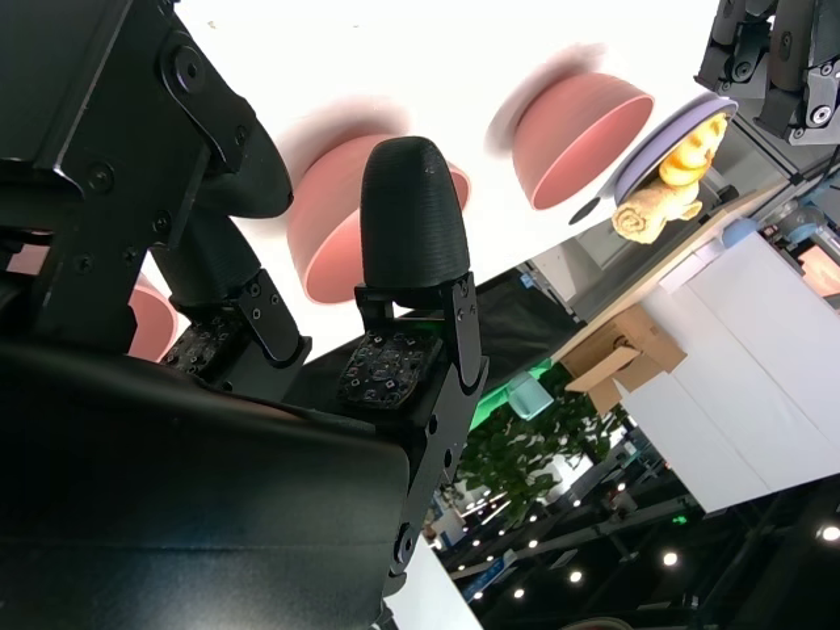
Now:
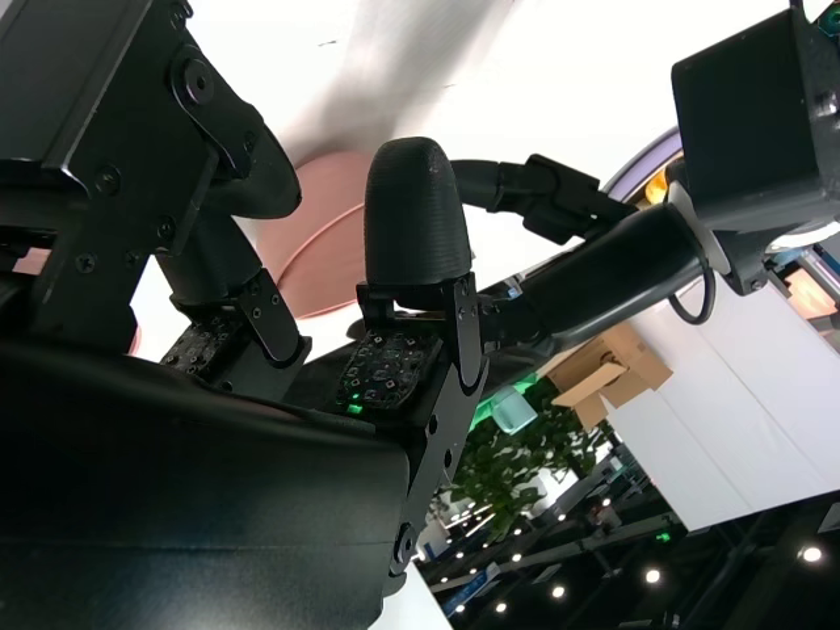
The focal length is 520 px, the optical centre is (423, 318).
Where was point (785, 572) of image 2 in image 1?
[804, 552]
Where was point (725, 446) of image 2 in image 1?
[741, 427]
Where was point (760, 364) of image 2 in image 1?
[775, 343]
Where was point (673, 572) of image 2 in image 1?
[691, 555]
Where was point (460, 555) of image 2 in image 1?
[476, 543]
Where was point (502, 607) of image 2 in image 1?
[519, 592]
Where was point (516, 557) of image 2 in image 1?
[532, 543]
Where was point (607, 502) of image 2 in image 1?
[622, 486]
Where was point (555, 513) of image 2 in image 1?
[570, 499]
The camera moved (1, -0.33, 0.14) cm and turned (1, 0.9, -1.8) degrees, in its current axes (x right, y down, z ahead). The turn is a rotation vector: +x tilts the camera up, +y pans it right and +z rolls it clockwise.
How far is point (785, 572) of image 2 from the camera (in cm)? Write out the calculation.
Same point in image 1: (804, 552)
Lens distortion: small
Without the rotation = (804, 552) rotated by (-1, -0.9, 1.8) degrees = (787, 572)
Parallax in x = 787 - 785 = 2 px, too small to triangulate
Depth by eye: about 281.1 cm
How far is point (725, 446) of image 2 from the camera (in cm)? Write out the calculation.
Same point in image 1: (741, 427)
Lens distortion: small
Without the rotation = (741, 427) rotated by (-1, -0.9, 1.8) degrees = (727, 445)
Parallax in x = 727 - 725 = 2 px, too small to triangulate
Depth by eye: about 199.4 cm
